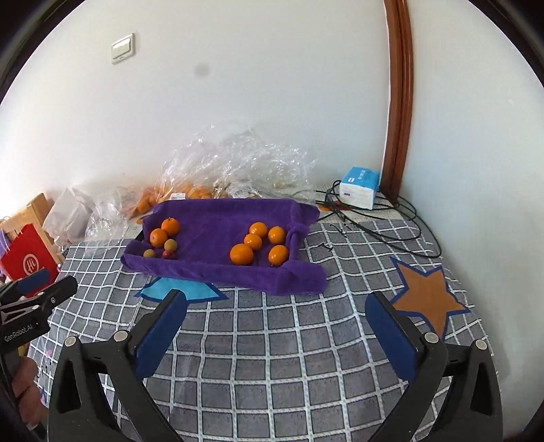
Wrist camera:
When point (x=204, y=172) and point (x=342, y=250) are compared by camera distance, the farther is point (x=204, y=172).
Checking point (x=301, y=251) against point (x=214, y=364), the farther from the camera turns out to be point (x=301, y=251).
Of point (x=278, y=392) and point (x=323, y=104), the one farther from the camera is point (x=323, y=104).
Point (x=398, y=264) is at a depth of 13.0 inches.
Straight-line distance, point (x=278, y=392) to point (x=214, y=364): 3.4 inches.
